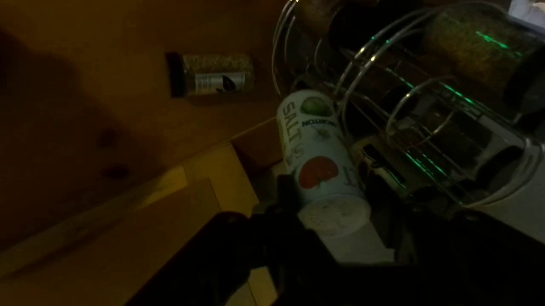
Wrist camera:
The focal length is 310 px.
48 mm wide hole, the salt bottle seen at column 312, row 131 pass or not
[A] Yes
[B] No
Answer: A
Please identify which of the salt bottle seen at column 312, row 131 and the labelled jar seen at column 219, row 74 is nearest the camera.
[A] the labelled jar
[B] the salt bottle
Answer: B
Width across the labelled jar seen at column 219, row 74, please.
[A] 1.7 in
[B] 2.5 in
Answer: A
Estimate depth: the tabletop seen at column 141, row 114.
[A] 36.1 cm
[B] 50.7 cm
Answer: A
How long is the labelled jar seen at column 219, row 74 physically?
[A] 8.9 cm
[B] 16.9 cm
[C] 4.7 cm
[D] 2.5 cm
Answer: A
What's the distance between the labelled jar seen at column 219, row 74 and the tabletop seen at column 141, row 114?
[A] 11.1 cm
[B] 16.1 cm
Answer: A
